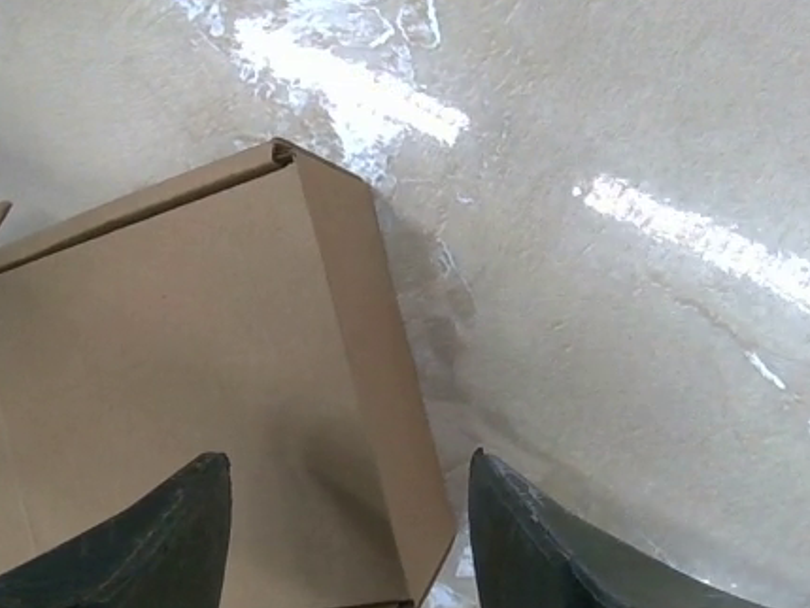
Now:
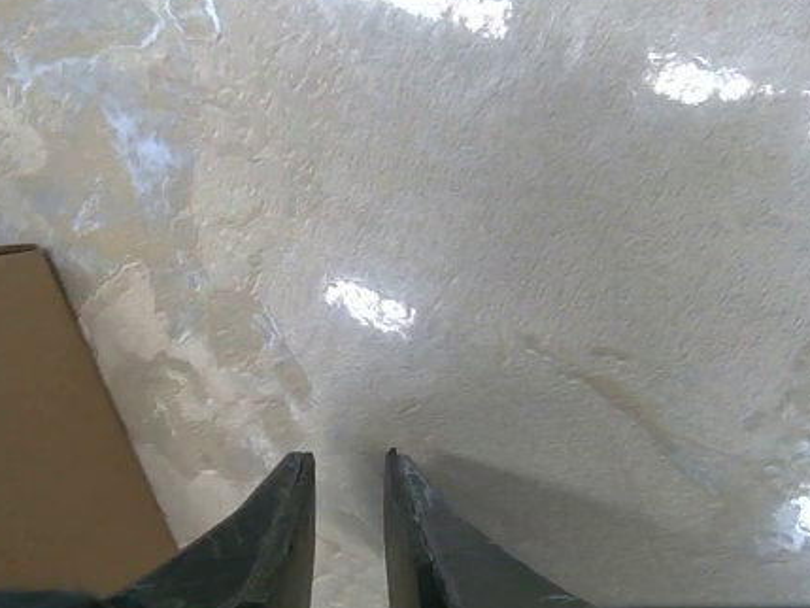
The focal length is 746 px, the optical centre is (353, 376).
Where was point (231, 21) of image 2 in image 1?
[450, 36]
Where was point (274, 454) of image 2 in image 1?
[436, 363]
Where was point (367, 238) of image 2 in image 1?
[537, 198]
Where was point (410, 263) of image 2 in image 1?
[570, 217]
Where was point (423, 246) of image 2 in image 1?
[581, 205]
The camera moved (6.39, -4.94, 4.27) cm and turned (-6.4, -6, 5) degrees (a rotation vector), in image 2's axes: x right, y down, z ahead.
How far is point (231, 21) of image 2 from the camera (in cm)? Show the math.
Same point in image 1: (450, 36)
Lens distortion: small
With the camera's turn undone = (450, 36) rotated by (6.4, 6, -5) degrees = (503, -89)
Parallax in x = 503 − 231 = 272 px
Pixels from centre = 503 − 353 = 150 px
Depth = (focal length × move right − pixels from centre × move ahead) ÷ parallax = (746 × 6.39 − 150 × 4.27) ÷ 272 = (4766.94 − 640.5) ÷ 272 = 4126.44 ÷ 272 = 15.2 cm
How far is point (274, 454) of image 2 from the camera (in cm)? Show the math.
Same point in image 1: (436, 363)
Lens distortion: small
With the camera's turn undone = (436, 363) rotated by (6.4, 6, -5) degrees = (512, 267)
Parallax in x = 512 − 274 = 238 px
Pixels from centre = 512 − 353 = 159 px
Depth = (focal length × move right − pixels from centre × move ahead) ÷ parallax = (746 × 6.39 − 159 × 4.27) ÷ 238 = (4766.94 − 678.93) ÷ 238 = 4088.01 ÷ 238 = 17.2 cm
